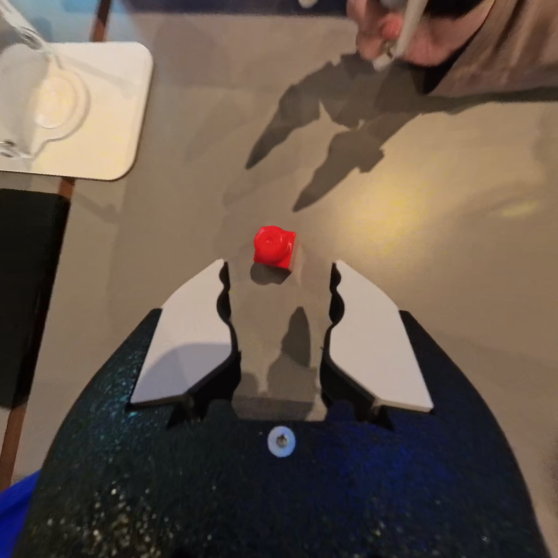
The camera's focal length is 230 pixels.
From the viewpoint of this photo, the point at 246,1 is 26.4 cm away.
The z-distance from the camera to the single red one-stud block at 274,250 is 18.0 cm.
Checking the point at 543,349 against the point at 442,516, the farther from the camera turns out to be the point at 543,349.
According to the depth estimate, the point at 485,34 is 17.3 cm from the camera.
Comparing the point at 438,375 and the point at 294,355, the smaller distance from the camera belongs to the point at 438,375.
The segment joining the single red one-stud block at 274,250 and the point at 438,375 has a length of 13.3 cm.
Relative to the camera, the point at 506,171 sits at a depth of 21.2 cm.
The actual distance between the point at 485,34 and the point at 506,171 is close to 10.6 cm.
